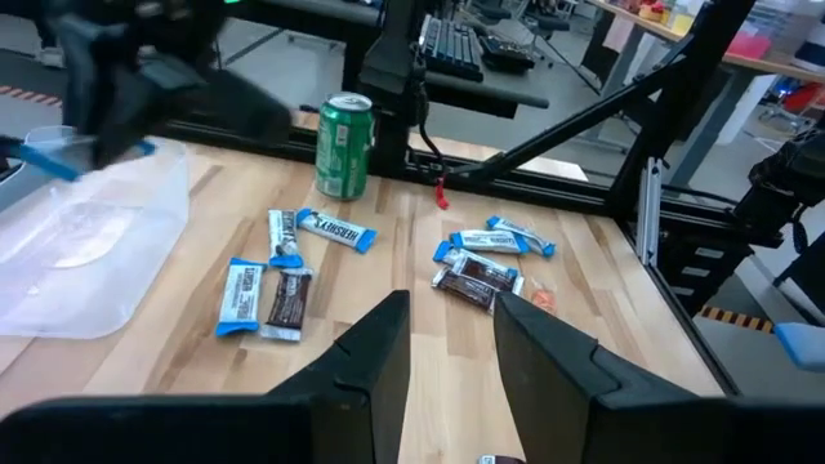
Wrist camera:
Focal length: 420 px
Would you say the green can near (x=344, y=126) is wider than 0.03 m?
Yes
Please tell me how long the green can near (x=344, y=126) is.
0.126 m end to end.
